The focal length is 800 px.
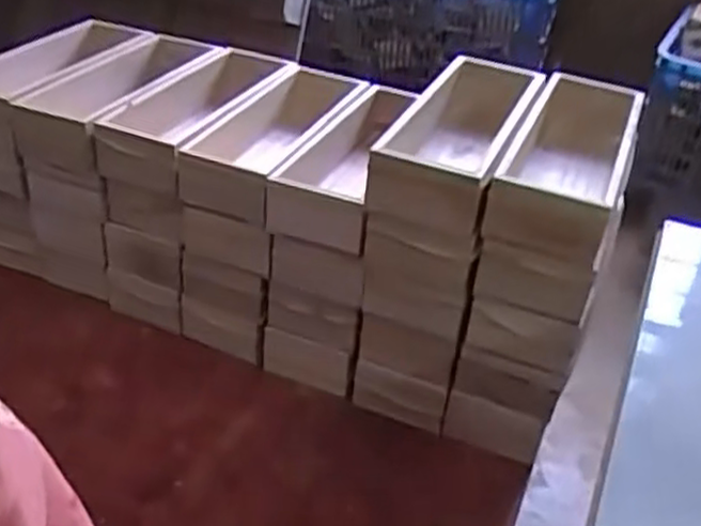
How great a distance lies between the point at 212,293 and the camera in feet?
2.94

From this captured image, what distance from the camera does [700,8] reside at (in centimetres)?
192.2

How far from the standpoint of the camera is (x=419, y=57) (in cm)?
190.3

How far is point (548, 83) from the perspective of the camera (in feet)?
2.83

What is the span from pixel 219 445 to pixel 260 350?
0.472ft

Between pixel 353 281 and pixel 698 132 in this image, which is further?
pixel 698 132

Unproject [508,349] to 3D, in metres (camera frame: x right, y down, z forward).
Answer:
(0.149, 0.081, 0.762)

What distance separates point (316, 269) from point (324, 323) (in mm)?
69

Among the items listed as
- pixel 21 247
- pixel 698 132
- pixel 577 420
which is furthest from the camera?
pixel 698 132

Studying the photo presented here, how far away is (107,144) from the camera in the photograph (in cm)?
86.1

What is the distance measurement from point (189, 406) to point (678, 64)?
1314 millimetres

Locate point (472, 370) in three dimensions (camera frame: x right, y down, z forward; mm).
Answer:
(122, 107, 801)

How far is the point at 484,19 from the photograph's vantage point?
1.76 m

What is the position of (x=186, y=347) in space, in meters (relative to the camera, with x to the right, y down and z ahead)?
(-0.187, 0.097, 0.919)

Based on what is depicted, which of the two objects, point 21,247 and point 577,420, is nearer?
point 21,247

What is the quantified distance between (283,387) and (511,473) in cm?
26.2

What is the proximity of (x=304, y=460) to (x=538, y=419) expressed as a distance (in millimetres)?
236

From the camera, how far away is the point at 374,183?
2.336ft

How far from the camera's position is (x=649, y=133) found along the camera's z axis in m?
1.70

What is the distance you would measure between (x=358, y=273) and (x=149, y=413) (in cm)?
27.0

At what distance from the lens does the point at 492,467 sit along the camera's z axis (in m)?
0.80

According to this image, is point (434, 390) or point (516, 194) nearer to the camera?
point (516, 194)

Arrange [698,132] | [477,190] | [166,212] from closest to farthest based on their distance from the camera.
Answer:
[477,190] < [166,212] < [698,132]
